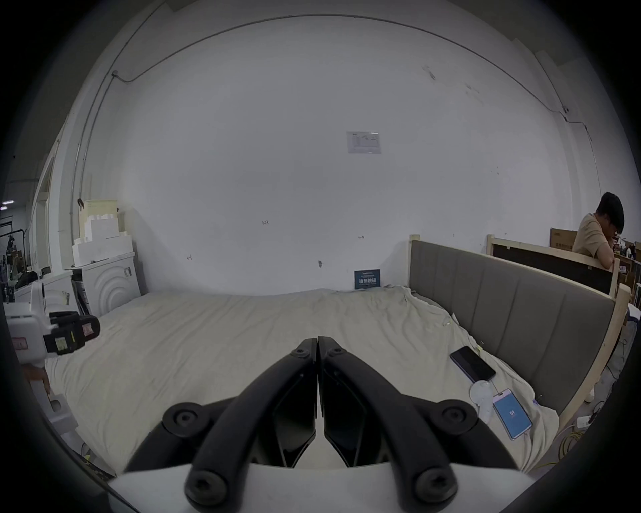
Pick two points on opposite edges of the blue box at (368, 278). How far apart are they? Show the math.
Physical size: about 17.7 cm
Opposite edges: (354, 279), (380, 278)
Apparent size = sqrt((380 - 354)^2 + (279 - 278)^2) = 26 px
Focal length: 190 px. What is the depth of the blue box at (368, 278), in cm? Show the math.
Depth = focal length * physical size / apparent size = 190 * 17.7 / 26 = 129.3 cm
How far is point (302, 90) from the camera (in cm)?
101.2
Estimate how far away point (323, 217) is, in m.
1.18
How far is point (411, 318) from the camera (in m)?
0.73
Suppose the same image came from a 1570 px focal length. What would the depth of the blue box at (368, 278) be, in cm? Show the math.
Depth = focal length * physical size / apparent size = 1570 * 17.7 / 26 = 1068.8 cm
